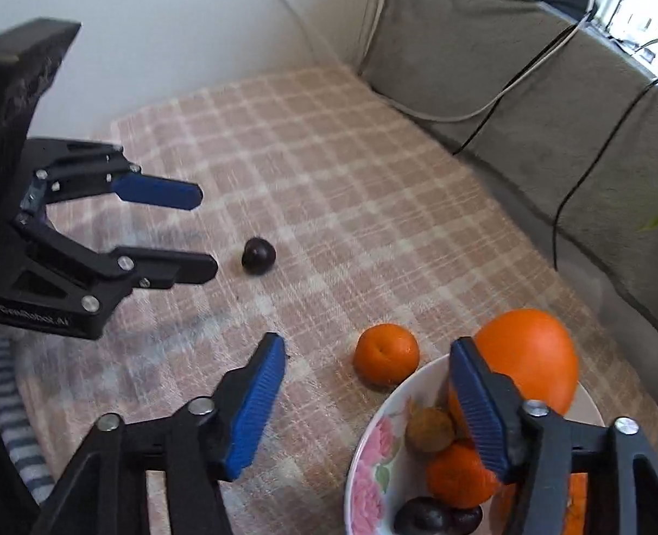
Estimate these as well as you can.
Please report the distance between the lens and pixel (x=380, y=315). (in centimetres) About 22.1 cm.
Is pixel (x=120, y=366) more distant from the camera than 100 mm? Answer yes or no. Yes.
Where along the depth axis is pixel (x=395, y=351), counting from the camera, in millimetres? About 175 mm.
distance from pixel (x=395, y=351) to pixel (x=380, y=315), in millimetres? About 47 mm.
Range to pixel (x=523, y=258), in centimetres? About 26.5 cm.
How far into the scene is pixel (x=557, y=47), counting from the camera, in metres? About 0.184 m.
